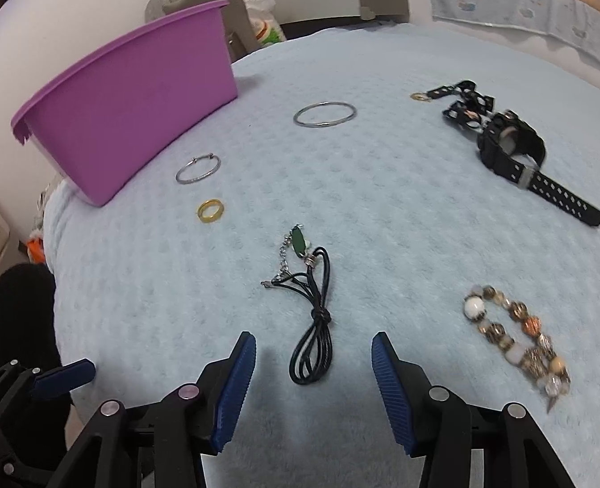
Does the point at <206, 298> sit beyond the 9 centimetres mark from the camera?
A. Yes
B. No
A.
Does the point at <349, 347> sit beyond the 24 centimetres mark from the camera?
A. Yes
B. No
B.
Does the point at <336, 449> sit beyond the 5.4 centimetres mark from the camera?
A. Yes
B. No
A.
